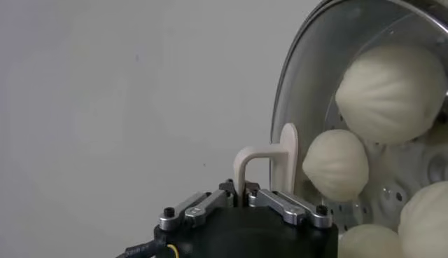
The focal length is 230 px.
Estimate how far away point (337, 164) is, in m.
0.227
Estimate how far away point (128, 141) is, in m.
0.491
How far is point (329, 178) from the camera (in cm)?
23.3
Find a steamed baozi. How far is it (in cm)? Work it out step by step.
Position in the image: (334, 166)
Endpoints: (316, 187), (360, 143)
Size in the image = sqrt((360 - 316)^2 + (187 - 143)^2) = 62 px
Actual size ≈ 6.5 cm
Depth = focal length * actual size / size in the image = 230 * 6.5 / 62 = 24.1 cm
